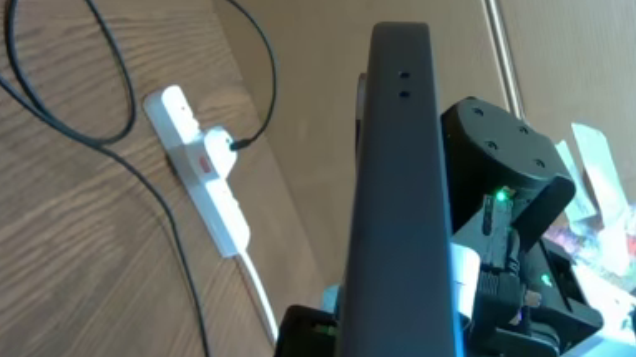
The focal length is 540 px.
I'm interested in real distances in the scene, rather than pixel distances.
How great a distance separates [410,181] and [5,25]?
1.425 feet

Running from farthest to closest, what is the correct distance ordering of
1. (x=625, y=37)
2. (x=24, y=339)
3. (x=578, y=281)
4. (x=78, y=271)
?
(x=625, y=37), (x=78, y=271), (x=24, y=339), (x=578, y=281)

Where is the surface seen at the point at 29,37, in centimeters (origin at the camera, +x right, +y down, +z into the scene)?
(-22.6, -11.0, 44.9)

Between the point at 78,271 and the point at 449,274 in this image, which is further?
the point at 78,271

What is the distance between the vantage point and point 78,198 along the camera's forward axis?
1.447 feet

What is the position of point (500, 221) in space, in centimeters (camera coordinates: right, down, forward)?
(8.1, 1.9, 23.1)

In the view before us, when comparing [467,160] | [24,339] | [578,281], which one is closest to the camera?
[467,160]

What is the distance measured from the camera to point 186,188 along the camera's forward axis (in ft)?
2.045

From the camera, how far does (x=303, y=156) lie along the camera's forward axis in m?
1.009

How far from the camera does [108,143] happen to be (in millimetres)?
503

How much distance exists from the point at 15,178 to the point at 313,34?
0.646m

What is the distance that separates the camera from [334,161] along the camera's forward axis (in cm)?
100.6

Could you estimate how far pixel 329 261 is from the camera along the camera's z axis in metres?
1.060

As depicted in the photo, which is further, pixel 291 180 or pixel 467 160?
pixel 291 180

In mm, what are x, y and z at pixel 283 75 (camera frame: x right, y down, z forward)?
(-59, -181, 973)

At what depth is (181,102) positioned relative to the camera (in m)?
0.627

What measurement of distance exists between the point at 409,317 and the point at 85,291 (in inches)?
15.62

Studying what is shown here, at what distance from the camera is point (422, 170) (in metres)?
0.090

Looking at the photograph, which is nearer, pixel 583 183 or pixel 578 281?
pixel 578 281

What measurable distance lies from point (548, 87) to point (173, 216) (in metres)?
0.682

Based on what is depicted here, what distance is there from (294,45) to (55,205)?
0.617 meters

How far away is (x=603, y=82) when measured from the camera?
2.969 ft

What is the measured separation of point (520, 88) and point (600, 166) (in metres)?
0.214
